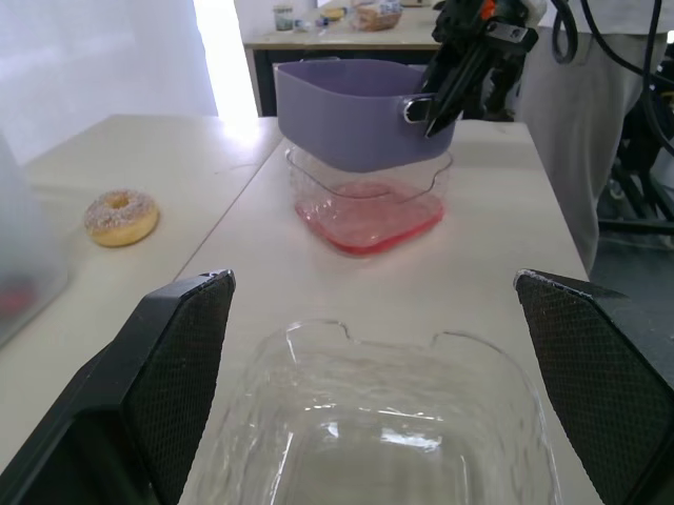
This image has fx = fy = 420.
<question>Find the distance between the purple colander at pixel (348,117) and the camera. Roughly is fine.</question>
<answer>About 13 inches.</answer>
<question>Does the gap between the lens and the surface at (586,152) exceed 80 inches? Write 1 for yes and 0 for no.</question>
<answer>0</answer>
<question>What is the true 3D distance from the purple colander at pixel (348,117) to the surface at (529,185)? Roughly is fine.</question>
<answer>About 11 inches.</answer>
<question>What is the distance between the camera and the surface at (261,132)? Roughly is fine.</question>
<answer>About 28 inches.</answer>
